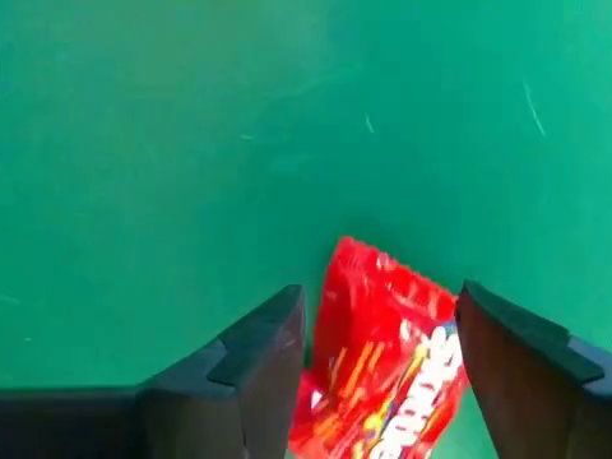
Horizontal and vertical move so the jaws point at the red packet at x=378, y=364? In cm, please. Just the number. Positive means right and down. [-0.1, +2.3]
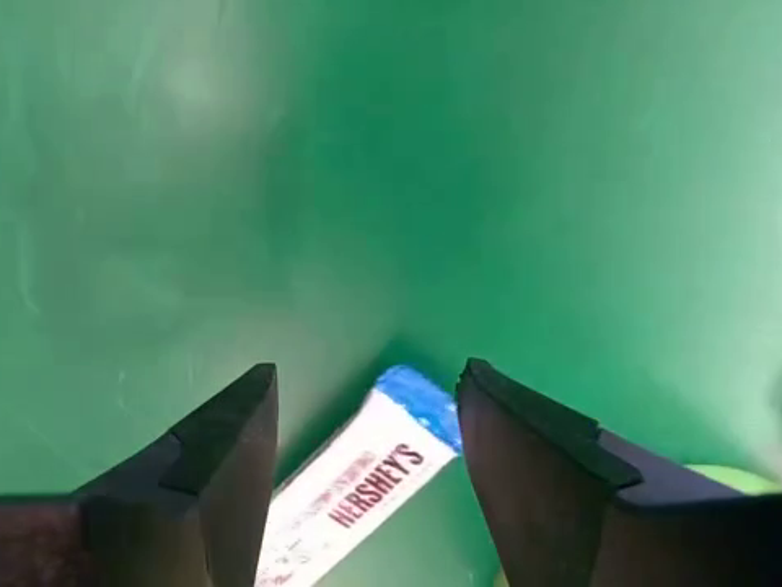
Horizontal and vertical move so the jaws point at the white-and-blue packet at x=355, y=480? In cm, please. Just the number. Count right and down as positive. [-0.1, +4.0]
